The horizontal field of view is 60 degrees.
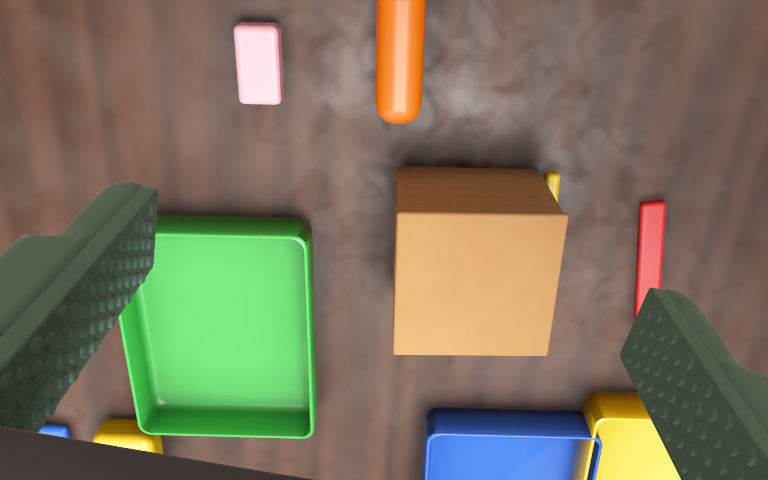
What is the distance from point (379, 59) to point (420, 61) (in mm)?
25

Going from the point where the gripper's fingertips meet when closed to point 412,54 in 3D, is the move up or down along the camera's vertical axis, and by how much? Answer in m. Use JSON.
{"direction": "up", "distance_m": 0.121}

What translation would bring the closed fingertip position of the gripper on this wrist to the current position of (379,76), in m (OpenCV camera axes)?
(-0.007, -0.110, 0.264)

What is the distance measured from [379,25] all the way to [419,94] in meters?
0.05

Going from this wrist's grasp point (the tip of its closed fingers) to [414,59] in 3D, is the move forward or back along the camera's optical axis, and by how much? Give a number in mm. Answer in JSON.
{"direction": "forward", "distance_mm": 256}

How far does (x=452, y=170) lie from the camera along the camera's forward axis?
0.46m

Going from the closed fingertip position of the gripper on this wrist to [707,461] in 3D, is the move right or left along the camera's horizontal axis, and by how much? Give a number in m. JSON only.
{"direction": "right", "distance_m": 0.053}

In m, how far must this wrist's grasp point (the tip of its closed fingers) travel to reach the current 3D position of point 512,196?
0.28

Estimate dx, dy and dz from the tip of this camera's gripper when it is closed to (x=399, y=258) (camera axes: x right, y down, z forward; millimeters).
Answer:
(5, 3, 252)

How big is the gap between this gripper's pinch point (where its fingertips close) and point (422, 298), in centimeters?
26.7

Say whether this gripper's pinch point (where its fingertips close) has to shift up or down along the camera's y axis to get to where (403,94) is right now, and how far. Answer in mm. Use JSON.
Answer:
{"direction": "up", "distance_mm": 99}

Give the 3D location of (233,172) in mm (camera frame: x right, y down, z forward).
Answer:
(-106, -48, 472)

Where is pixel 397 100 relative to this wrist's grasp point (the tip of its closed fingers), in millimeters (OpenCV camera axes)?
(4, -96, 265)

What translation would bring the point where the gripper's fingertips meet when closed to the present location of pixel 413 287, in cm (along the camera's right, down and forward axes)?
(1.4, 2.1, 26.1)

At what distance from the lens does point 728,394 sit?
0.387ft

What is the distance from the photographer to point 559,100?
1.463 ft

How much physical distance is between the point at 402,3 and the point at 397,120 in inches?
2.81

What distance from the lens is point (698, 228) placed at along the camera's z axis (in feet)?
1.59

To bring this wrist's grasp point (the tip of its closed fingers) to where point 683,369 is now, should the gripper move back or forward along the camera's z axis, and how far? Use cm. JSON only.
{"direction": "back", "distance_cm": 2.1}

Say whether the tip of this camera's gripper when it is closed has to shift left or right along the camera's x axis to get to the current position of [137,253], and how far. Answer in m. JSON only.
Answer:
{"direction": "left", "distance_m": 0.055}
